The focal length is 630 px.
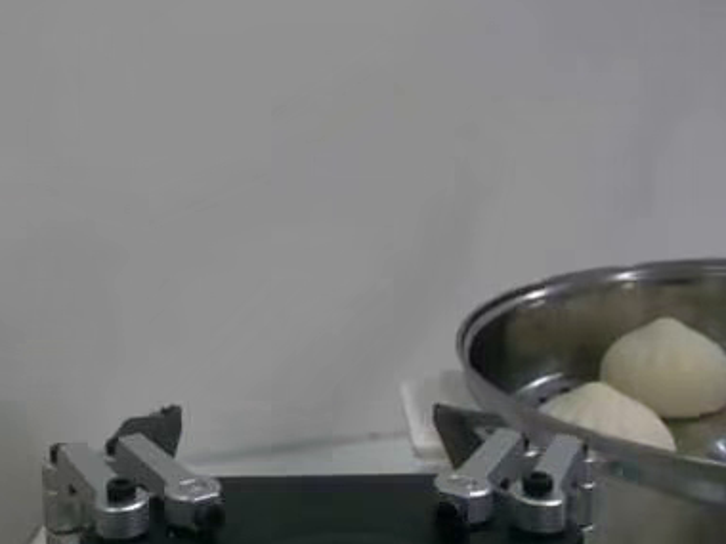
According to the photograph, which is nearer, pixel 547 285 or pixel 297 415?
pixel 547 285

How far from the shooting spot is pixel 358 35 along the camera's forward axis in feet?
2.072

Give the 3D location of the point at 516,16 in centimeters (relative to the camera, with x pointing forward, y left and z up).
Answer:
(64.6, -15.0, 25.4)

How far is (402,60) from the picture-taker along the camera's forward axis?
25.26 inches

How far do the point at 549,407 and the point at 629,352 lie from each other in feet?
0.337

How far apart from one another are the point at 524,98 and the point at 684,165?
18.6cm

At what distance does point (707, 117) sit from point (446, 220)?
0.284 metres

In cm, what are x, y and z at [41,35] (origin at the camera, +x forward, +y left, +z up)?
(59.5, 32.6, 24.0)

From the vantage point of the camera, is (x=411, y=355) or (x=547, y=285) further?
(x=411, y=355)

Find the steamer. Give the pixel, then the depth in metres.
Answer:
(675, 325), 0.431 metres

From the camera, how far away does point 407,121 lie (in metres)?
0.656

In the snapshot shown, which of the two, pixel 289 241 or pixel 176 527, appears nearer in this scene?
pixel 176 527

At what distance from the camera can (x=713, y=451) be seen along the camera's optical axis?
38.0cm

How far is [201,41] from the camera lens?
2.017 ft

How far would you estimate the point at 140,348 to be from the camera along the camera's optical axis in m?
0.676

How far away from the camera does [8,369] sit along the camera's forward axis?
66.2cm

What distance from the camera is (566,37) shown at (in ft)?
2.152

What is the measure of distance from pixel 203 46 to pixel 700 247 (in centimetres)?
56.7
